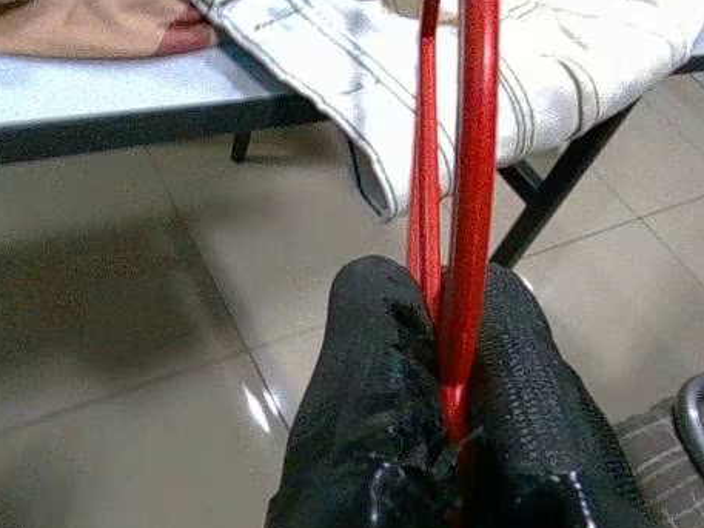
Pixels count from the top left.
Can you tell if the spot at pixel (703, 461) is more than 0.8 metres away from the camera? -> No.
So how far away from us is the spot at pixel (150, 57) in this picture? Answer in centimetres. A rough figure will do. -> 24
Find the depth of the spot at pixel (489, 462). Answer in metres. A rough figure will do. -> 0.06
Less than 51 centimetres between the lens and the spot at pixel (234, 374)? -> No.
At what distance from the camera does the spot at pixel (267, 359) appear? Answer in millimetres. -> 995
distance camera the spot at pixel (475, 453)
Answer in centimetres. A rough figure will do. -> 6
